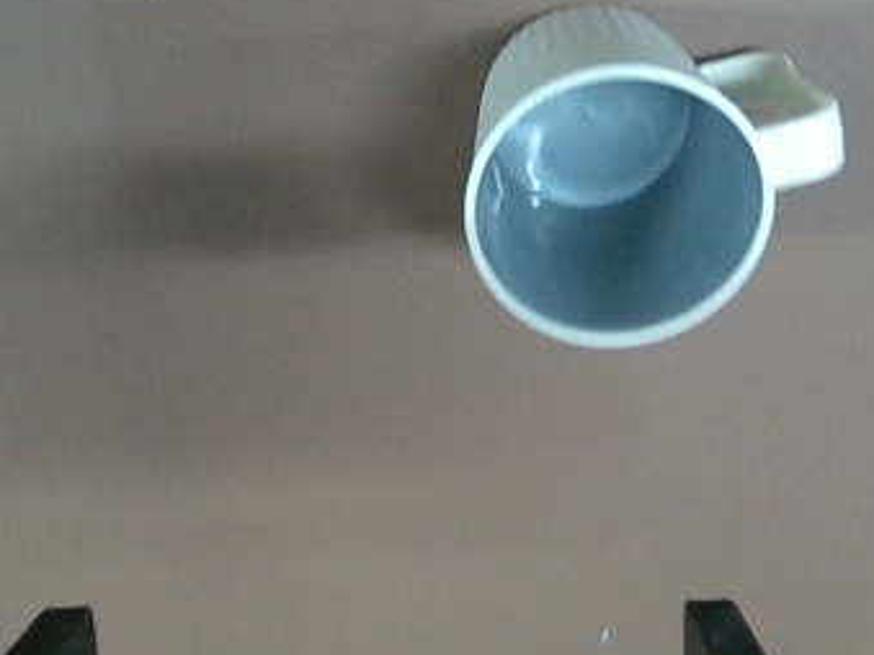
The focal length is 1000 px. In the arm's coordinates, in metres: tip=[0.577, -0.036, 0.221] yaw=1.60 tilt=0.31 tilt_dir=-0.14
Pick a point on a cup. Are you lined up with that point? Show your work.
Cup: at (635, 161)
Spot straight below the gripper: (457, 163)
Error right in the picture ≈ 0.064 m
Error up in the picture ≈ 0.003 m
Picture right, in the arm's axes = (cos(yaw), sin(yaw)) = (cos(1.60), sin(1.60)) = (-0.029, 1.000)
Picture up, in the arm's axes = (-sin(yaw), cos(yaw)) = (-1.000, -0.029)
Move = error right * picture right + error up * picture up = 0.064 * (-0.029, 1.000) + 0.003 * (-1.000, -0.029) = (-0.005, 0.064) m
Target = tip + move = (0.577, -0.036) + (-0.005, 0.064) = (0.572, 0.028) m
Distance to move = sqrt((-0.005)^2 + 0.064^2) = 0.064 m
Lined up (within 0.02 m)? 0.064 >= 0.02, so no
